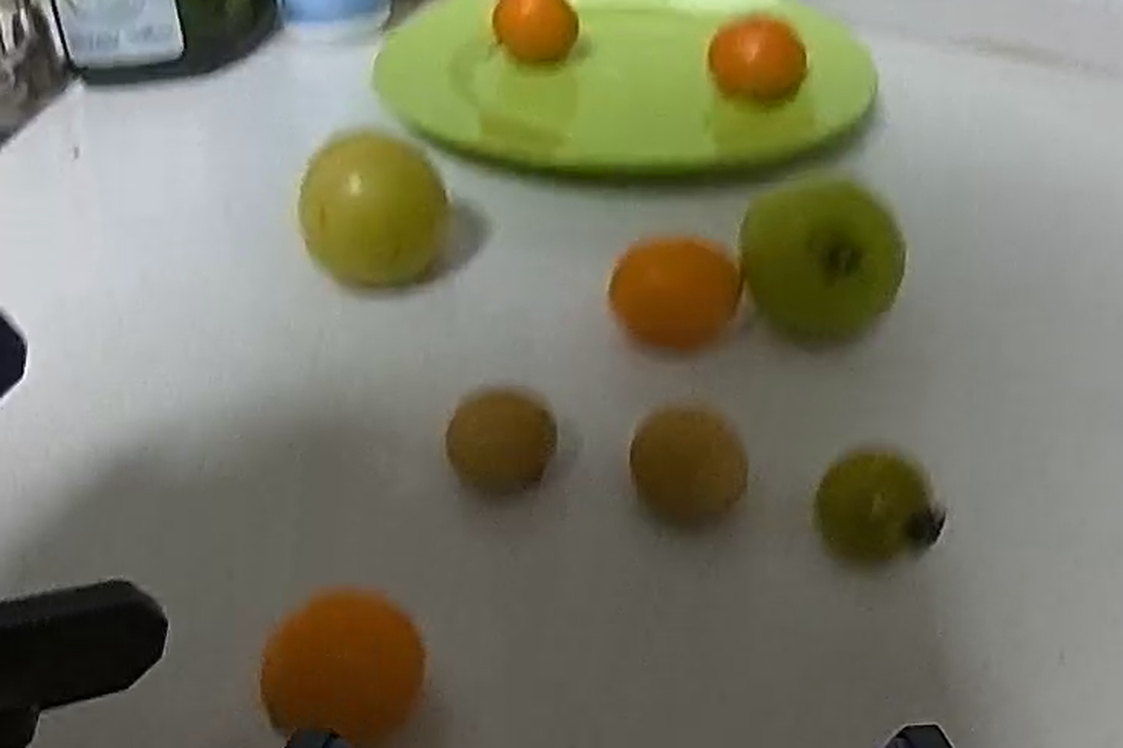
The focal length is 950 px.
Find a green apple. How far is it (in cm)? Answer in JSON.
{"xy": [819, 248], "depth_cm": 25.7}
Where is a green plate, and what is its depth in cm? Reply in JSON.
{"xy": [632, 104], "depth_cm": 38.2}
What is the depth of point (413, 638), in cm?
18.8
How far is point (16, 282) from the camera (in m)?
0.31
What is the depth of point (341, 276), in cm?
28.9
